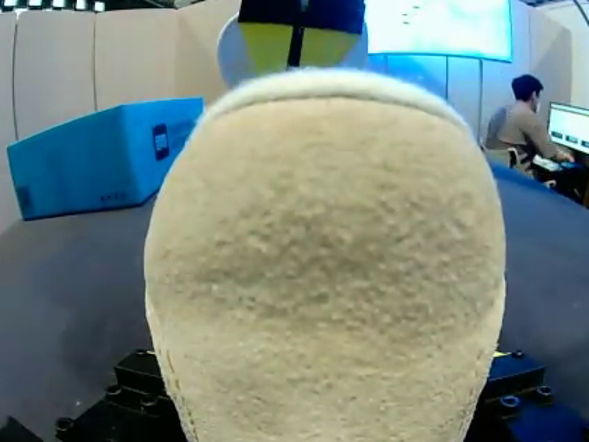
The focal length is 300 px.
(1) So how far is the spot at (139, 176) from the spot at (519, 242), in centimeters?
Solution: My estimate is 46.1 centimeters.
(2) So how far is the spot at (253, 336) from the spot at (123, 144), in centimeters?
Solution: My estimate is 38.8 centimeters.
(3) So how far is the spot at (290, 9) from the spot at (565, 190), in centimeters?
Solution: My estimate is 243.7 centimeters.
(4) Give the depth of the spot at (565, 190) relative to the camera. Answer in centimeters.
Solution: 149.2 centimeters from the camera.
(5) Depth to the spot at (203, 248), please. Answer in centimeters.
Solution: It's 4.4 centimeters away.
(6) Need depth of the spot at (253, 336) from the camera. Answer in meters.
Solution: Estimated at 0.044 meters.
